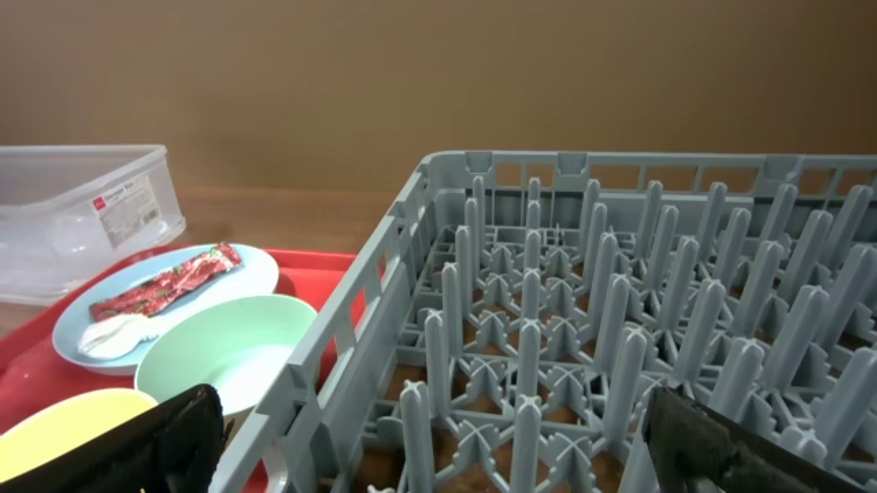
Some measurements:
**Which is the closer of the two, the pale blue plate or the red serving tray?**
red serving tray

**Would a 20 centimeters slot accommodate the white label widthwise? Write 1 for yes and 0 for no.**
1

**Could you estimate how far the red wrapper is from the camera? I need it in cm.**
41.1

